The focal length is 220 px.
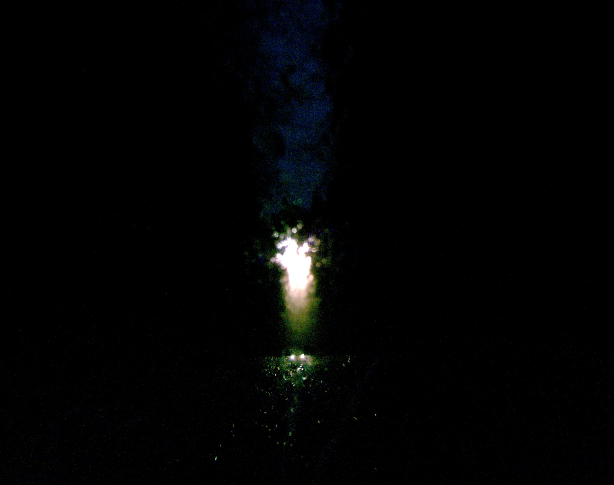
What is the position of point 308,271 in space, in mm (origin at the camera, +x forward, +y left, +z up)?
(11986, 11, -1508)

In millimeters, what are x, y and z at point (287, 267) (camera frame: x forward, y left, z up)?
(15253, 1491, -1577)

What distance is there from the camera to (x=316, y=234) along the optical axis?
2941 inches

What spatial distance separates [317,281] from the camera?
913 cm

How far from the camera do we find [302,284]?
873cm

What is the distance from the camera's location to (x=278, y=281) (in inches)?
377

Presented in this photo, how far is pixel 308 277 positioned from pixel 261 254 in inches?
298

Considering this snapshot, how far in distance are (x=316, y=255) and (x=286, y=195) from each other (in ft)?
34.1

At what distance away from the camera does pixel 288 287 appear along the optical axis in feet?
27.2

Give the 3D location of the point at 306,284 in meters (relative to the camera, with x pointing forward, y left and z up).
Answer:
(8.74, 0.06, -1.59)

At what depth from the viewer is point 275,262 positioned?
1777cm

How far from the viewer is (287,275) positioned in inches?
455

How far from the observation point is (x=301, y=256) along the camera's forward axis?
26.9 meters

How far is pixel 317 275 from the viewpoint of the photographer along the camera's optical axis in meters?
10.9
